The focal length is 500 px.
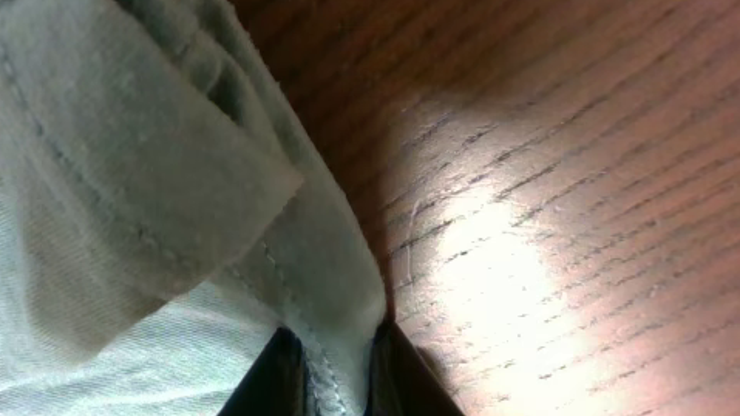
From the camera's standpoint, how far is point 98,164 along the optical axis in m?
0.065

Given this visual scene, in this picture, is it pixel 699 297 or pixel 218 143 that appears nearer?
pixel 218 143

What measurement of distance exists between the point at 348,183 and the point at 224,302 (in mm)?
29

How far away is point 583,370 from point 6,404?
0.116 meters

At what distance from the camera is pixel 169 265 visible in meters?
0.072

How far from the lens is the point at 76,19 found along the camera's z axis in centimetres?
5.7

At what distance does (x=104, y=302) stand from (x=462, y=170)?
0.200ft

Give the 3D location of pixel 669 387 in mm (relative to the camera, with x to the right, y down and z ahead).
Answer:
(59, 35, 105)

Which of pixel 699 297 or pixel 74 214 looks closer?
pixel 74 214

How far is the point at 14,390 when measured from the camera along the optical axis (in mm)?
97

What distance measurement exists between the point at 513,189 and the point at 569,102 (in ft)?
0.050

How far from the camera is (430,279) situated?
0.290ft

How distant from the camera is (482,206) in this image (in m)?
0.080

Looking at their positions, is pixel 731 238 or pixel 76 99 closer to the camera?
pixel 76 99

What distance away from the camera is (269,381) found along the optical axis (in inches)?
2.79

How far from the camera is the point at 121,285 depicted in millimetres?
76

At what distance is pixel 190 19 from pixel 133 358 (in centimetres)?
6.4

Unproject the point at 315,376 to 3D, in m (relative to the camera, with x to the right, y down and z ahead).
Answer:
(-0.009, 0.028, 0.084)

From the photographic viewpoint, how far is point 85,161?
0.065m

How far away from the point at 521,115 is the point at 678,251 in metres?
0.038

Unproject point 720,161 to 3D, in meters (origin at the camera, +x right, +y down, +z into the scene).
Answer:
(0.052, -0.007, 0.077)
